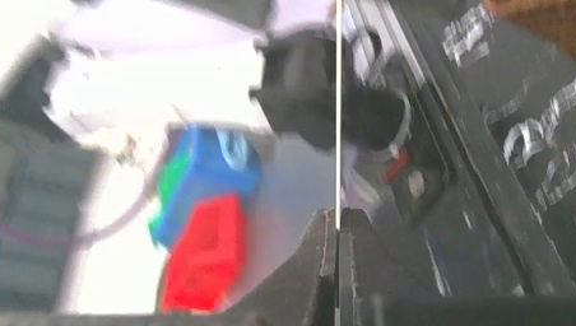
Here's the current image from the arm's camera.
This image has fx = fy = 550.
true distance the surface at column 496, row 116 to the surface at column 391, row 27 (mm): 235
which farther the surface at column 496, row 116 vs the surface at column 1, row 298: surface at column 1, row 298
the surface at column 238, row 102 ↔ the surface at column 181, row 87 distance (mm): 49
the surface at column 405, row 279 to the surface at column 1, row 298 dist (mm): 2728
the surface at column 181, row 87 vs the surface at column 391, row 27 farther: surface at column 391, row 27
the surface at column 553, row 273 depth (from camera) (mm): 324
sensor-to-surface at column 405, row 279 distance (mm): 90
